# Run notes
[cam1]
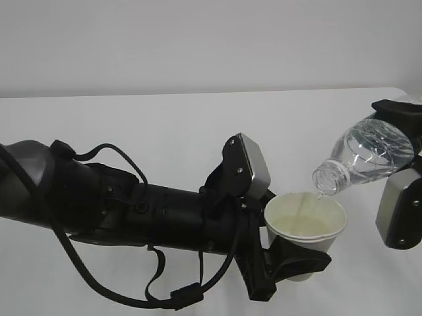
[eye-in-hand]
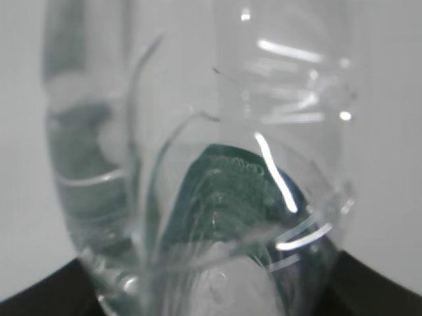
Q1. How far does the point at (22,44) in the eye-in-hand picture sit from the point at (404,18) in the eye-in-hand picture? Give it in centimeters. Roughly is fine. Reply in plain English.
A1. roughly 36 cm

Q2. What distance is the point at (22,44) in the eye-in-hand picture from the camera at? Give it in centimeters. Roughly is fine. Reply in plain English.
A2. The point at (22,44) in the eye-in-hand picture sits about 29 cm away.

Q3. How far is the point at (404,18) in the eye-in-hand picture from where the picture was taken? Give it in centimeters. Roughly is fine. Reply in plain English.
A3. About 32 cm.

